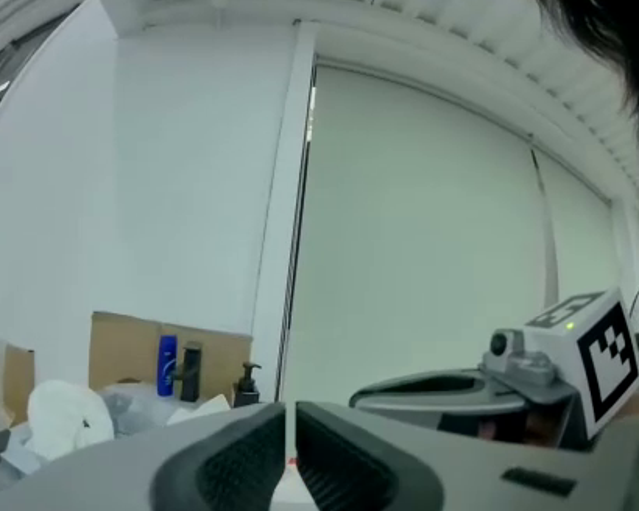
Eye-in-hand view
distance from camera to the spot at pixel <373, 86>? About 1.286 metres.
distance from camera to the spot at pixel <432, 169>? About 1.218 metres.
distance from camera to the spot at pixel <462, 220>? About 1.185 metres.
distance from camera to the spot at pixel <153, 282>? About 0.678 metres.
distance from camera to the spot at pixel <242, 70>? About 0.959 metres.
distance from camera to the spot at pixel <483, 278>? About 1.144 metres.
